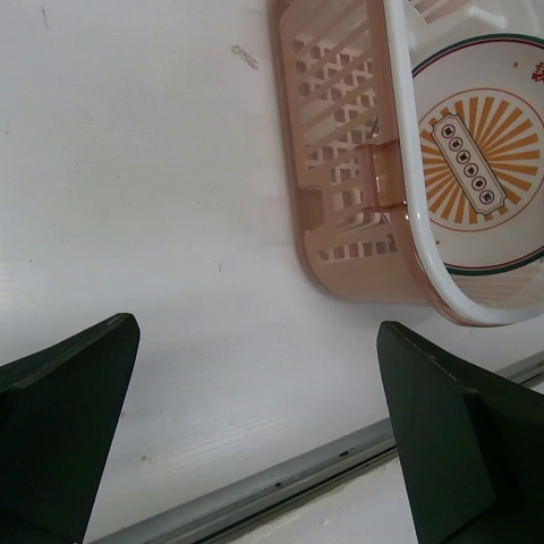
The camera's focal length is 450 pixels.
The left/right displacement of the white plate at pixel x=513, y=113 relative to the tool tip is 0.200m right.
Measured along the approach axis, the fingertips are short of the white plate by 0.250m.
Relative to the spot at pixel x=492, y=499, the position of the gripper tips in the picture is higher.
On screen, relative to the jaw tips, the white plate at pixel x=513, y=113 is higher.
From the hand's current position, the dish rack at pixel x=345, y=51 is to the right.
